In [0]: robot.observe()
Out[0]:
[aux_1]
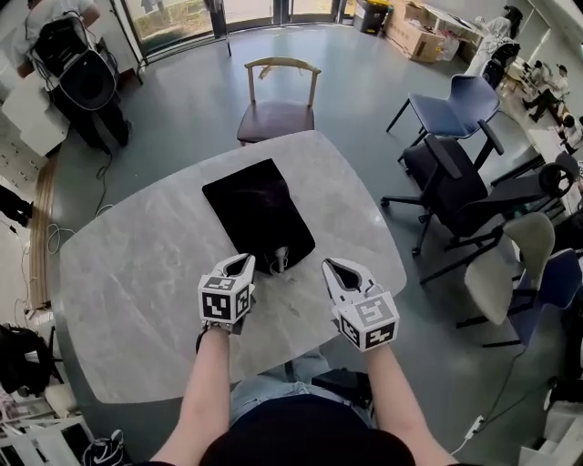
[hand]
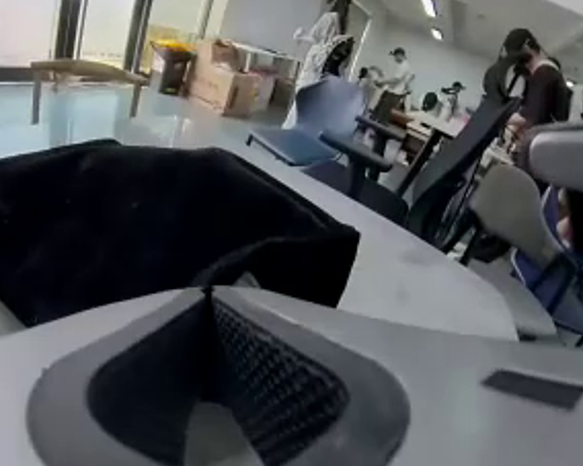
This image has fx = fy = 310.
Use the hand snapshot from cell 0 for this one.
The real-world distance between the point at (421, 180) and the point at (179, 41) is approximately 3.15m.
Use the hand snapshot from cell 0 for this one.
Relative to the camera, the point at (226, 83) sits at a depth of 2.80m.
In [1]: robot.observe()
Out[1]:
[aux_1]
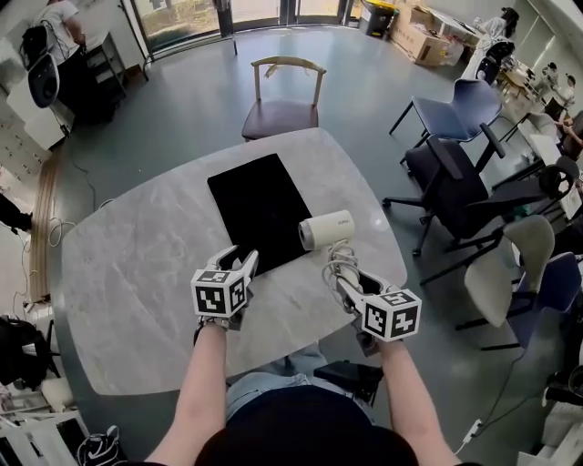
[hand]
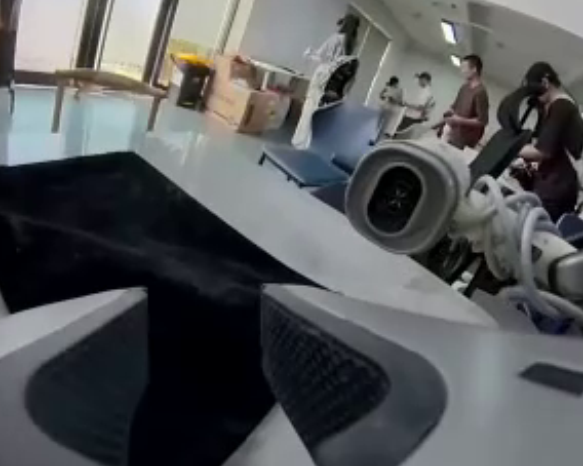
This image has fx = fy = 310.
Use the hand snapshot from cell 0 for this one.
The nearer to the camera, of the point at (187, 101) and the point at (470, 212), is the point at (470, 212).
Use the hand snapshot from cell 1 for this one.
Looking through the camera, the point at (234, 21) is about 3.04m away.
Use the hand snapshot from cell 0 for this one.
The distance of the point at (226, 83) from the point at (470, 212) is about 2.57m.
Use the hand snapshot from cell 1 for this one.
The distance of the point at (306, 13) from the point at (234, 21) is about 1.20m.
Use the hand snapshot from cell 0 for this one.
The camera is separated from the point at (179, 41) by 2.90m.
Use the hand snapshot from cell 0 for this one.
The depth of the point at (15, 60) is 1.59m.
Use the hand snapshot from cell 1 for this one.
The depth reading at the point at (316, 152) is 1.83m.
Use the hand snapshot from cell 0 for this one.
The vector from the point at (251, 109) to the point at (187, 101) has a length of 0.75m.
